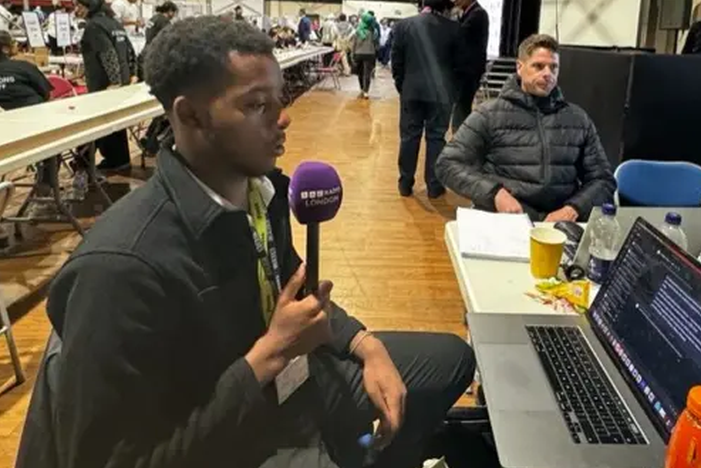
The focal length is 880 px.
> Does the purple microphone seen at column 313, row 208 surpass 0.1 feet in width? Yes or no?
yes
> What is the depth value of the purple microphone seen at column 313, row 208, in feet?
4.5
